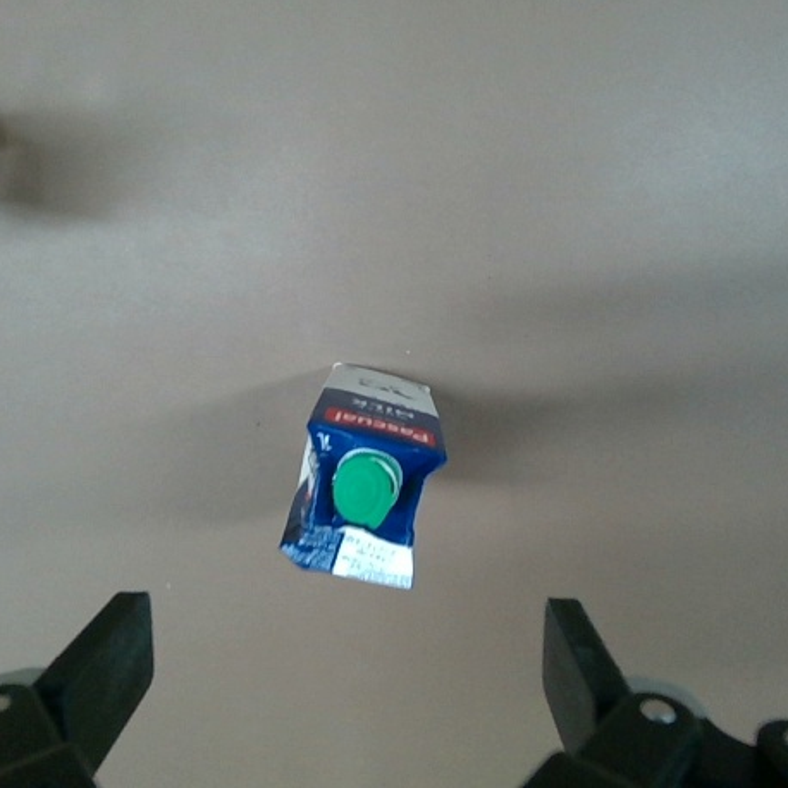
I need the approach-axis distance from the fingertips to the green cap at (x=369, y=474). 15.1 centimeters
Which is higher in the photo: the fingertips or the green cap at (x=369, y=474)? the green cap at (x=369, y=474)
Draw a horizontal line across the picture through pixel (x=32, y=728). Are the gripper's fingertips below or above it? above
